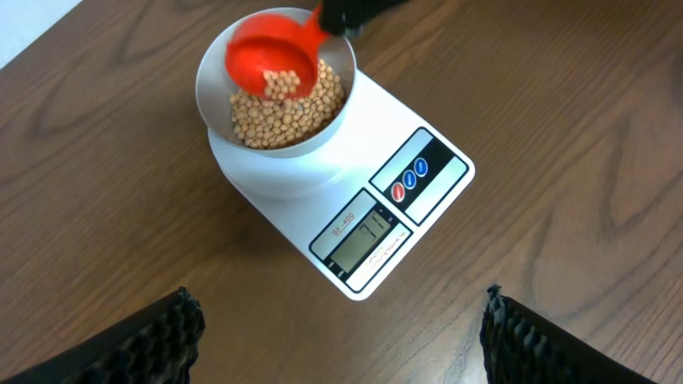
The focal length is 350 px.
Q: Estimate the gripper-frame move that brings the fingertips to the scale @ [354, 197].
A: 0.9 cm right, then 5.8 cm down, then 18.4 cm forward
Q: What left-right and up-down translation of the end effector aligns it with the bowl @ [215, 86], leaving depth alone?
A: 10.0 cm left, then 2.7 cm up
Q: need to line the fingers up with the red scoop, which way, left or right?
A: Left
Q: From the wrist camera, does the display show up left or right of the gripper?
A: Right
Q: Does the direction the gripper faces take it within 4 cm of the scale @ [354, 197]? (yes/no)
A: No
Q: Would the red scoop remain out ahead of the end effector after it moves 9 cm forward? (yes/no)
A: Yes
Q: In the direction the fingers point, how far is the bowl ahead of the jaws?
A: 20.6 cm
